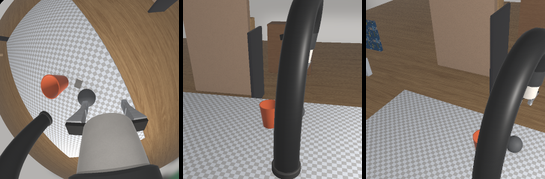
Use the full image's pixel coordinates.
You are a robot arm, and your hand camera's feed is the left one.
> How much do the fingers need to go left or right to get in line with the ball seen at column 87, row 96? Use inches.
Left: 1.9 in.
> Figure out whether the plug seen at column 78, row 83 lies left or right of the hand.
Left.
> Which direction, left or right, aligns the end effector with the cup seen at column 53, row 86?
Left.
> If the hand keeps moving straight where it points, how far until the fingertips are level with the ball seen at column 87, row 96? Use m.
0.103 m.
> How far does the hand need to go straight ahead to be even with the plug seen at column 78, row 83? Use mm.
164 mm.
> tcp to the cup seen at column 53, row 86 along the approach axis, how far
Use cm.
14.6 cm.
